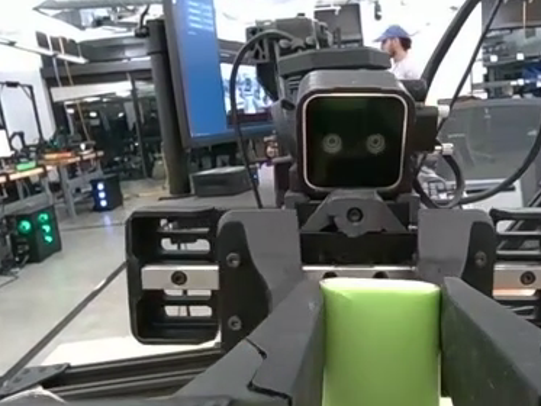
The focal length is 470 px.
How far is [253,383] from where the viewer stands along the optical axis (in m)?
0.062

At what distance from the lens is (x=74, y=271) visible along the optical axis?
4303 millimetres

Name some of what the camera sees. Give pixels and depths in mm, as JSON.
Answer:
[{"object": "green block", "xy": [383, 347], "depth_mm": 93}]

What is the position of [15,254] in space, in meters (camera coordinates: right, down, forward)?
(-2.360, 0.487, 4.720)

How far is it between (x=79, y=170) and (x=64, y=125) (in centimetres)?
56.4

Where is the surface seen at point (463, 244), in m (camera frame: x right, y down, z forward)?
(0.073, 0.016, 0.168)

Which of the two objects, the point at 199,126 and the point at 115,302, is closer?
the point at 199,126

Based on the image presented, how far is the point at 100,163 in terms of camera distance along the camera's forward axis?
6.035 meters

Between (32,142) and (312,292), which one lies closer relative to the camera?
(312,292)

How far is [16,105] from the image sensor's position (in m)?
5.746

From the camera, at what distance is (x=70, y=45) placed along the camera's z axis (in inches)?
237.22

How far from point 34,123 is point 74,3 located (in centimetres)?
147.9

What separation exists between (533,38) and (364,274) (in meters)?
5.767

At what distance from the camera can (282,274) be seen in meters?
0.171

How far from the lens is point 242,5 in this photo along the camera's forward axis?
3.727 ft

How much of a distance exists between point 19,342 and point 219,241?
3278 millimetres

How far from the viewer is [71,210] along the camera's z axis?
5.828 metres

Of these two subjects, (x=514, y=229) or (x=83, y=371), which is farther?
(x=83, y=371)
